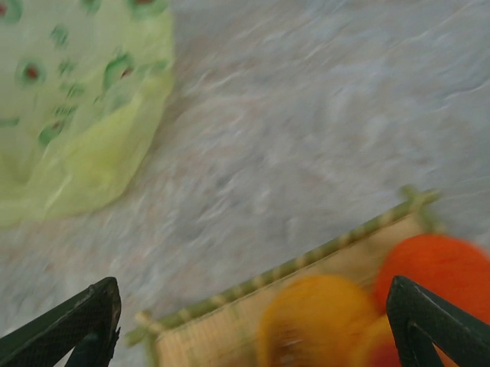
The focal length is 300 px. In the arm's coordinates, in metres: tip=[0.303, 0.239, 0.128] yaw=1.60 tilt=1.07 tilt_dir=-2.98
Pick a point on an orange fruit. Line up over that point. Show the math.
Orange fruit: pixel (438, 267)
Spot straight below the gripper: (297, 341)
Error right in the picture: about 0.077 m
Error up in the picture: about 0.022 m
Picture right, in the arm's axes = (cos(yaw), sin(yaw)) = (cos(1.60), sin(1.60)) = (-0.029, 1.000)
Picture up, in the arm's axes = (-sin(yaw), cos(yaw)) = (-1.000, -0.029)
Move = error right * picture right + error up * picture up = 0.077 * (-0.029, 1.000) + 0.022 * (-1.000, -0.029) = (-0.024, 0.076) m
Target = tip + move = (0.303, 0.239) + (-0.024, 0.076) = (0.279, 0.315) m
Distance to move = sqrt((-0.024)^2 + 0.076^2) = 0.080 m
Lined up already (within 0.02 m)? 0.080 >= 0.02, so no
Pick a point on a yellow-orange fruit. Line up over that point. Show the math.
Yellow-orange fruit: pixel (318, 317)
Spot straight below the gripper: (297, 341)
Error right in the picture: about 0.017 m
Error up in the picture: about 0.002 m
Picture right, in the arm's axes = (cos(yaw), sin(yaw)) = (cos(1.60), sin(1.60)) = (-0.029, 1.000)
Picture up, in the arm's axes = (-sin(yaw), cos(yaw)) = (-1.000, -0.029)
Move = error right * picture right + error up * picture up = 0.017 * (-0.029, 1.000) + 0.002 * (-1.000, -0.029) = (-0.002, 0.017) m
Target = tip + move = (0.303, 0.239) + (-0.002, 0.017) = (0.301, 0.256) m
Distance to move = sqrt((-0.002)^2 + 0.017^2) = 0.017 m
Lined up already (within 0.02 m)? 0.017 < 0.02, so yes
